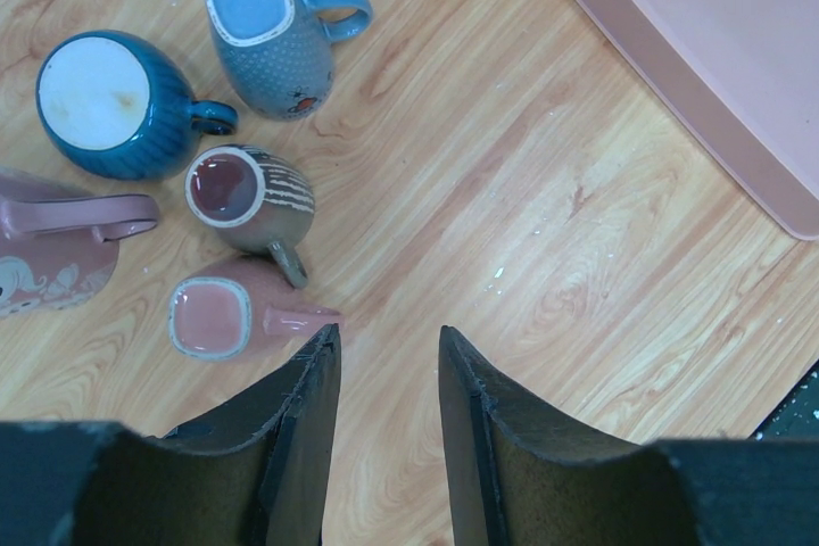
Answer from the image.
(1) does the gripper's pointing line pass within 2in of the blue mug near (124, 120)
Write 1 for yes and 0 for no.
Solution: 0
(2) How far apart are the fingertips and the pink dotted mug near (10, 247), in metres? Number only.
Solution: 0.208
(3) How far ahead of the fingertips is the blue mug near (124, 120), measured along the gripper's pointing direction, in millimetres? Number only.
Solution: 159
